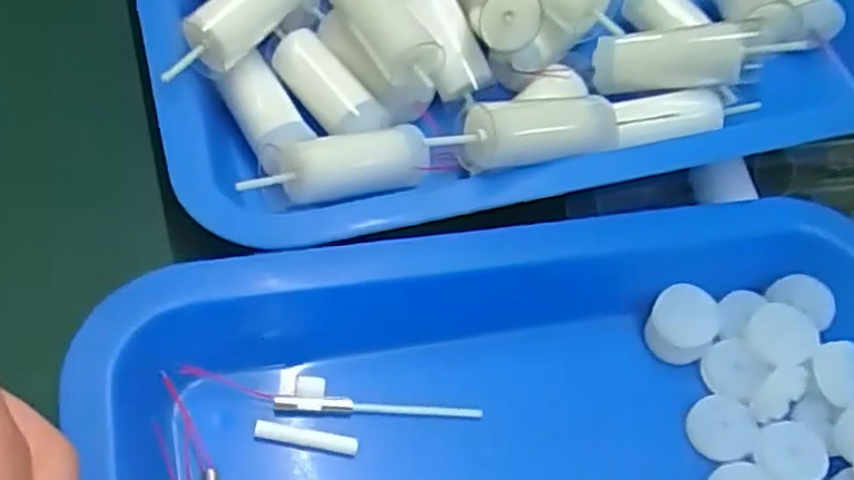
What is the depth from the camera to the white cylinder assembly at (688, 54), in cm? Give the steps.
Opposite edges: (592, 70), (811, 46)
Actual size across the view ≈ 7.8 cm
Size in pixels = √((811 - 592)² + (70 - 46)²) = 220 px
Focal length ≈ 730 px
Distance from the camera = focal length × actual size / size in pixels = 730 × 7.8 / 220 = 25.9 cm
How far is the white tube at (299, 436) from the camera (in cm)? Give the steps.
Opposite edges: (254, 429), (357, 449)
Actual size across the view ≈ 3.1 cm
Size in pixels = √((357 - 254)² + (449 - 429)²) = 105 px
Distance from the camera = focal length × actual size / size in pixels = 730 × 3.1 / 105 = 21.6 cm
